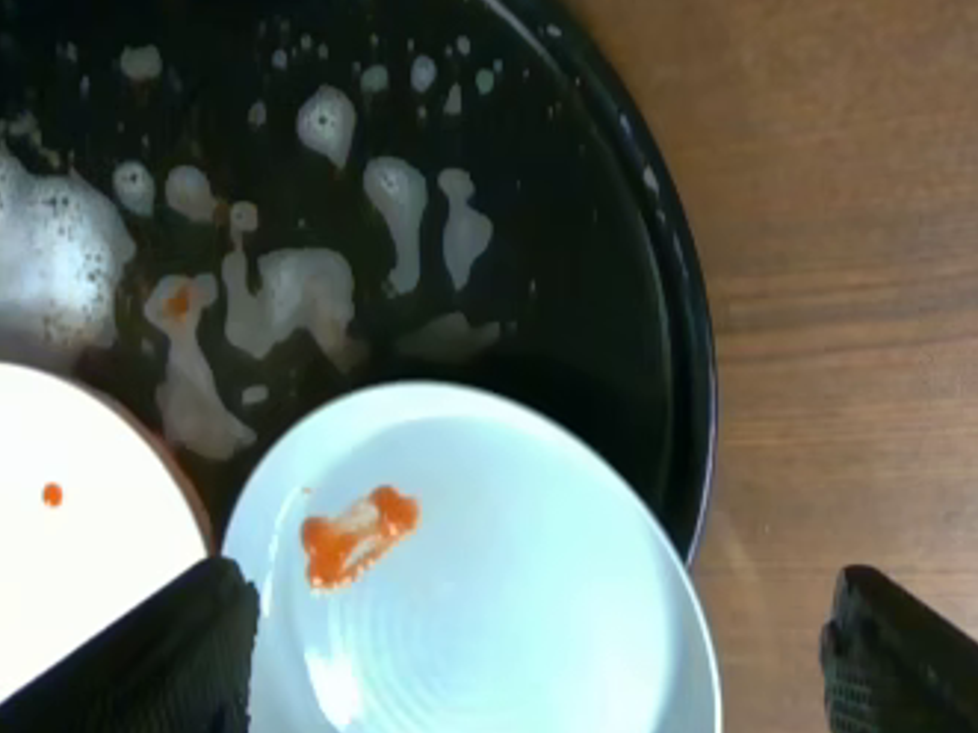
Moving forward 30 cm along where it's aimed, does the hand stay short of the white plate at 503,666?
nope
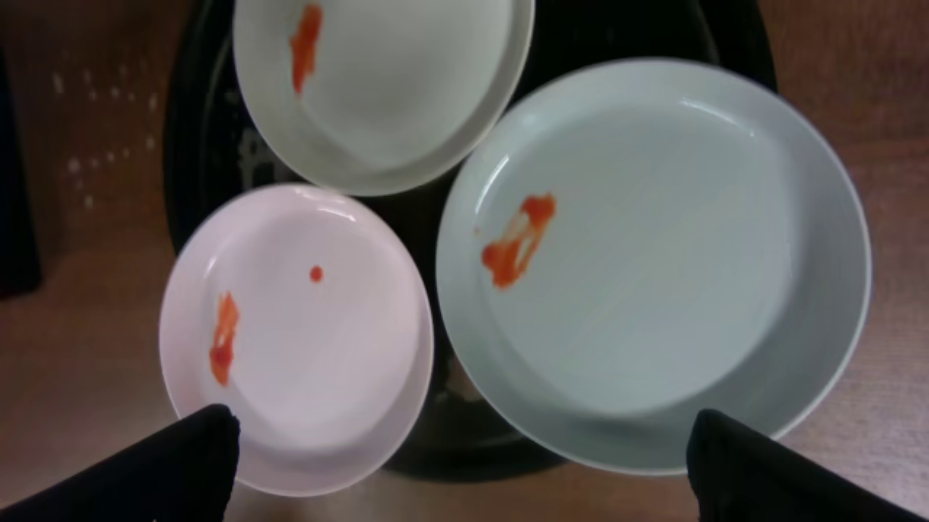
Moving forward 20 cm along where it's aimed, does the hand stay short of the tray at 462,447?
nope
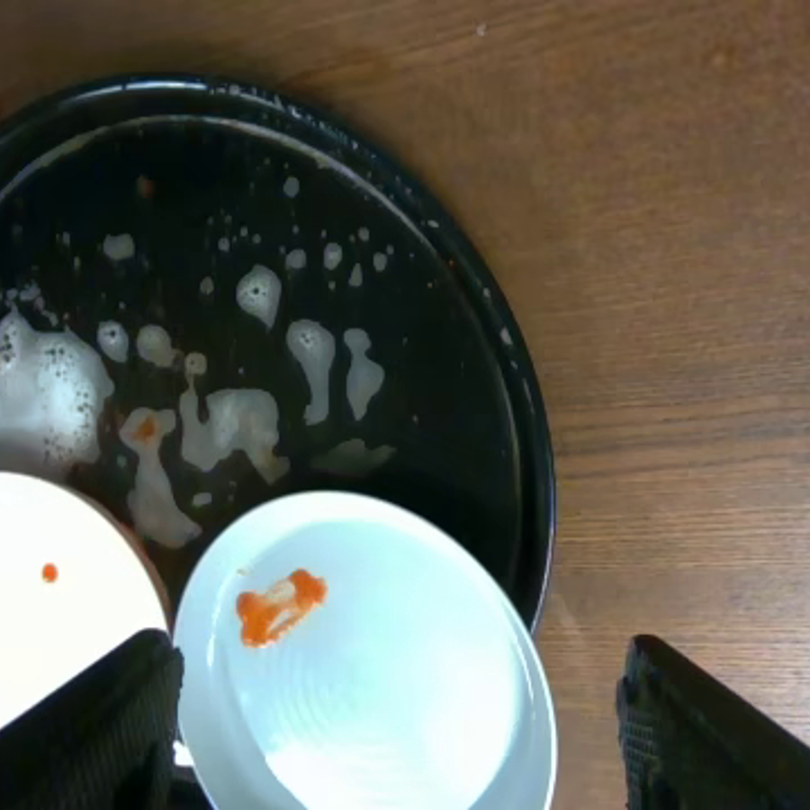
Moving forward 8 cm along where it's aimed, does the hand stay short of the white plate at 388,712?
yep
